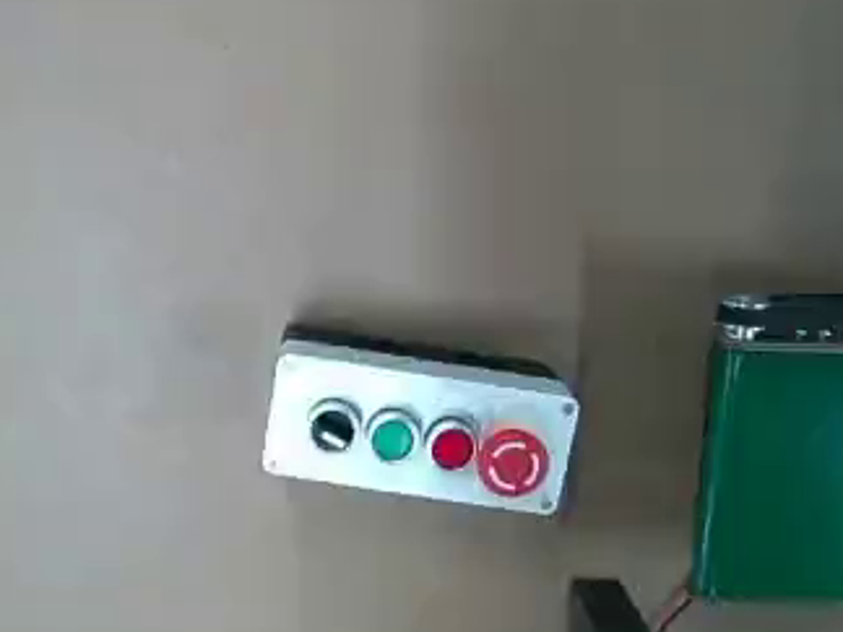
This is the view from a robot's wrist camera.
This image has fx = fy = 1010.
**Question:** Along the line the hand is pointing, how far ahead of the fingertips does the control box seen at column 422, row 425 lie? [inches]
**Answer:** 15.7 inches.

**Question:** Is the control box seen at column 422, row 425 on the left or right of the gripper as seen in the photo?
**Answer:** Right.

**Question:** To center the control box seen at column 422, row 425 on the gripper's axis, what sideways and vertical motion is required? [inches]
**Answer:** Right by 2.0 inches and down by 3.5 inches.

